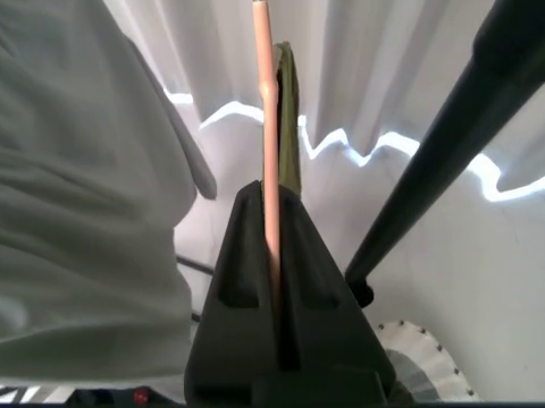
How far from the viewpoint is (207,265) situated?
115.4 cm

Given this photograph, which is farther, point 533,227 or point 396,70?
point 533,227

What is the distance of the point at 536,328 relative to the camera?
1114mm

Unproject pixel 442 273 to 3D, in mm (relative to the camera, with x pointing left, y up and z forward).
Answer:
(-519, -215, 1185)

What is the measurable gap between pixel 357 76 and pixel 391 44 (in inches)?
5.78

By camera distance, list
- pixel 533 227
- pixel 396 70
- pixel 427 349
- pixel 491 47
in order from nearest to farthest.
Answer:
pixel 491 47 < pixel 427 349 < pixel 396 70 < pixel 533 227

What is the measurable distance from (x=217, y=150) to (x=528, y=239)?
1.047 meters

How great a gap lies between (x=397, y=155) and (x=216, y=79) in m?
0.684

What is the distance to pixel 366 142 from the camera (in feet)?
4.180

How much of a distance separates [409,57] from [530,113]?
37.4cm

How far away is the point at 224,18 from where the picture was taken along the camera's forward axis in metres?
1.027

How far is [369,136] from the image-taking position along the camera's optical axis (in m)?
1.240

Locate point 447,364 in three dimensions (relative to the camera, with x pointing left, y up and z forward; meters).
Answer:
(-0.302, -0.278, 0.666)

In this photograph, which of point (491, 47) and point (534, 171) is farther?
point (534, 171)

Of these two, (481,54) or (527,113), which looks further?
(527,113)

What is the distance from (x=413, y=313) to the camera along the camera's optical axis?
1146 mm

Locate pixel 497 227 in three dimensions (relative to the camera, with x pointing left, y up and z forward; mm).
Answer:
(-708, -73, 1231)

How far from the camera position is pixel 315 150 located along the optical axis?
135.6cm

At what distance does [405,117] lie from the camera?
4.014 feet

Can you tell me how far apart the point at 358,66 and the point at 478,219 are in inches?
25.18

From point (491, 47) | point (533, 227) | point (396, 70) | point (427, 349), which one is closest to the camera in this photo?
point (491, 47)

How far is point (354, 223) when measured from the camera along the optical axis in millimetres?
1251

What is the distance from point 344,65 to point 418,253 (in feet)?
2.052
